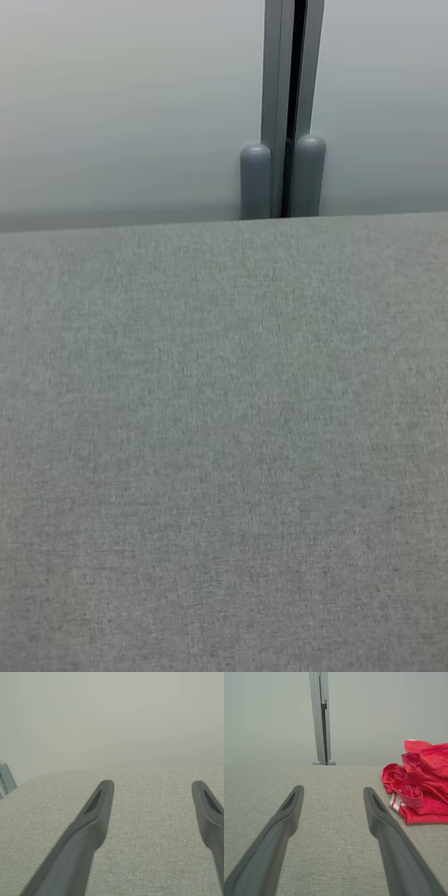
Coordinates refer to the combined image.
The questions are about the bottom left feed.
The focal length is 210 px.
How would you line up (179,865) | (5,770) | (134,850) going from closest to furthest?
(179,865), (134,850), (5,770)

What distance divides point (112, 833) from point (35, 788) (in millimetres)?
240

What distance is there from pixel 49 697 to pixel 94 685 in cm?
16.6

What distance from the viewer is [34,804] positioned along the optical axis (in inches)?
15.24

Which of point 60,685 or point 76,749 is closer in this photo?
point 60,685

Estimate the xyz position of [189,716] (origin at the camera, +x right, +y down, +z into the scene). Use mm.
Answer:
(245, -220, 617)

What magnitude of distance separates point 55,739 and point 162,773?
1.731 feet

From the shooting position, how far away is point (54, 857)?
0.232ft

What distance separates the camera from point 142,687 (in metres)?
0.618

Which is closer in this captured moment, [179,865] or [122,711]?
[179,865]

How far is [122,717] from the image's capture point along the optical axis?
0.690 metres

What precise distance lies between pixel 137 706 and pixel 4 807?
46.3cm

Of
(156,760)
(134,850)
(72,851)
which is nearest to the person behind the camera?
(72,851)

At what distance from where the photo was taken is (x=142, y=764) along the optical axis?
0.752 m

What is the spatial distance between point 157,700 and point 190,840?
0.514 metres

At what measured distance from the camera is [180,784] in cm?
34.6

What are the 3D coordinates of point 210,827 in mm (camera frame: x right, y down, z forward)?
(37, 17, 73)

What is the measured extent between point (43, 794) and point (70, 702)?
42.3 centimetres

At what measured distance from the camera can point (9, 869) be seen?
0.880ft

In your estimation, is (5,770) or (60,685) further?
(5,770)

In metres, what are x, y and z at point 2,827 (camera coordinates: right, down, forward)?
(-0.161, 0.064, 0.353)

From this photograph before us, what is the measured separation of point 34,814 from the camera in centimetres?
35.7

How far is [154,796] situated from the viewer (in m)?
0.331
